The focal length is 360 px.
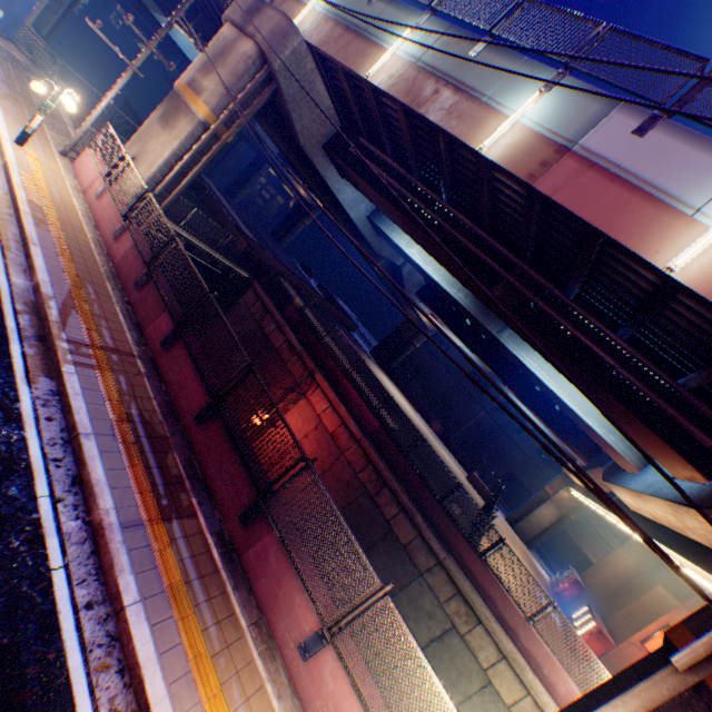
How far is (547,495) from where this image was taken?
105 ft

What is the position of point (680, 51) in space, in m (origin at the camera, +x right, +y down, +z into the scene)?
(6.81, -6.39, 7.47)

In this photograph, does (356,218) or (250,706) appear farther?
(356,218)

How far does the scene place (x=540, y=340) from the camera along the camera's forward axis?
11.0 metres

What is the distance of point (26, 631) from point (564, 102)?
43.1 feet

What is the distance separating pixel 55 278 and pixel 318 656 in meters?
9.20

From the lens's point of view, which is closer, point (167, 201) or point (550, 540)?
point (167, 201)

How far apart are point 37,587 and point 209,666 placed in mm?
2390

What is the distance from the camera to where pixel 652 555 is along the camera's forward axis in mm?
22984

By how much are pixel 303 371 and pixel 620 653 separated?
21.3m

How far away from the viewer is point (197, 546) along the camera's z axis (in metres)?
5.98

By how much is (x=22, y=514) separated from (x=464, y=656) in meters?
15.4

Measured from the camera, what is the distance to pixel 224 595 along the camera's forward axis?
5.73 meters

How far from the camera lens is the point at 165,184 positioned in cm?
1388

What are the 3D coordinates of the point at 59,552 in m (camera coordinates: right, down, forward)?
(-3.83, 2.54, 4.60)

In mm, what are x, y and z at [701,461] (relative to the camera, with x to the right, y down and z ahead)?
(8240, 2508, 8492)

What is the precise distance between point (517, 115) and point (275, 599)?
1168cm

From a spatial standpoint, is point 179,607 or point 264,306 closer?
point 179,607

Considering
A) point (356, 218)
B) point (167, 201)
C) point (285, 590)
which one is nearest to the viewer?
point (285, 590)

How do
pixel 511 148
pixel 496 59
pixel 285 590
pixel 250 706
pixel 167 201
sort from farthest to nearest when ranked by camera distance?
pixel 167 201 > pixel 496 59 > pixel 511 148 > pixel 285 590 > pixel 250 706

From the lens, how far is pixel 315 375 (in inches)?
744

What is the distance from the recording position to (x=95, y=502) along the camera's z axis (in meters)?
5.23

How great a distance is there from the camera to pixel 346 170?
52.4ft
